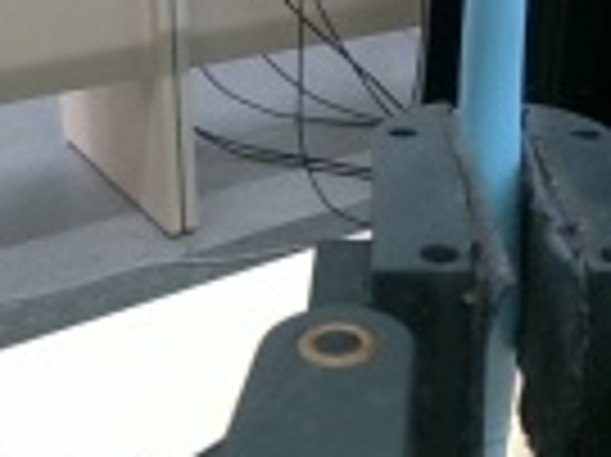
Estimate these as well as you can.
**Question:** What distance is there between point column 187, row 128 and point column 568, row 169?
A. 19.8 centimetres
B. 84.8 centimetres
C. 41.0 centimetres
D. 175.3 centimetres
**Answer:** D

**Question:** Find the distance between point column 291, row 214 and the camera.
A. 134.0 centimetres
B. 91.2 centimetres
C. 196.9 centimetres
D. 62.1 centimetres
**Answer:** C

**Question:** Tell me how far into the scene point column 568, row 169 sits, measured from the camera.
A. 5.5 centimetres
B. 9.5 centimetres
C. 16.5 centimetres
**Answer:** B

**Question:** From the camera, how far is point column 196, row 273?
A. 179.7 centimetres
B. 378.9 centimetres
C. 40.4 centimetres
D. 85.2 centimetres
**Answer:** A

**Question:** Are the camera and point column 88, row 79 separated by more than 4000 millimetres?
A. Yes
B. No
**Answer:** B

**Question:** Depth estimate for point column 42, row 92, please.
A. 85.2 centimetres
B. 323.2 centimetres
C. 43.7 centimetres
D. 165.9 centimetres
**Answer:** D

